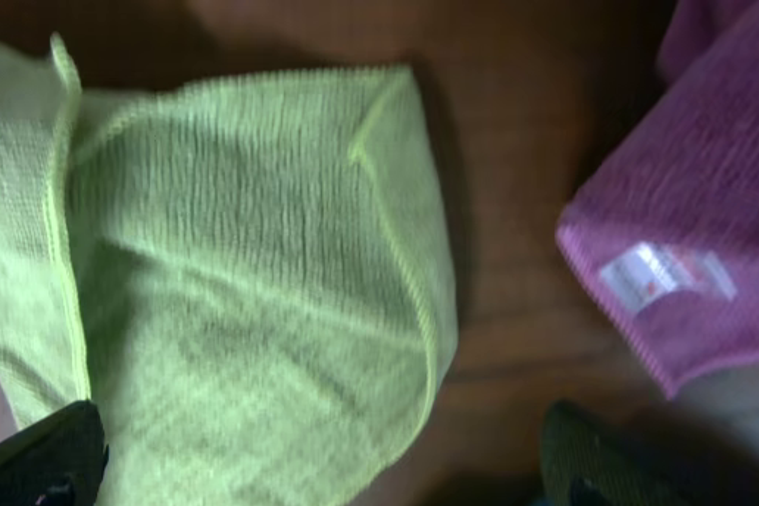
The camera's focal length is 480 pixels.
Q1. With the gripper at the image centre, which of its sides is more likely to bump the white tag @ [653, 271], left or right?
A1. right

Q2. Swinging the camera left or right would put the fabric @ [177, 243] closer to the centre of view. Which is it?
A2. left

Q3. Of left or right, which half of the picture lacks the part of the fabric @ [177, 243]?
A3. right

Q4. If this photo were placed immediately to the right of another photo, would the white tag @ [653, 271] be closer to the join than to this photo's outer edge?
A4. no

